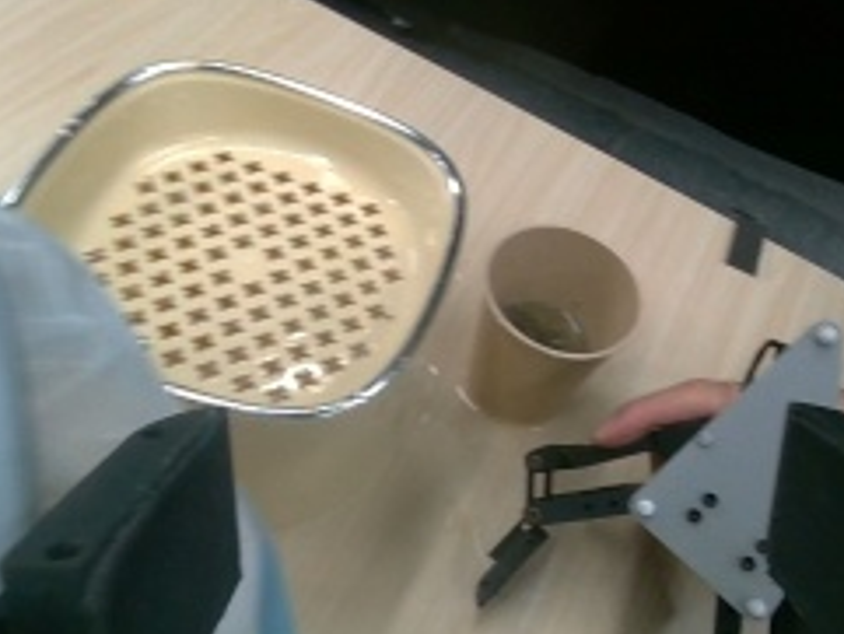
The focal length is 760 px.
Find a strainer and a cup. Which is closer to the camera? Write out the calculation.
Strainer: at (253, 204), depth ≈ 29.7 cm
Cup: at (558, 324), depth ≈ 38.7 cm
Depths: 29.7 < 38.7
Answer: strainer
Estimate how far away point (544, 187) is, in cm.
48.3
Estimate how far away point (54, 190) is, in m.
0.26
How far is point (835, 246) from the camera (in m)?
1.52
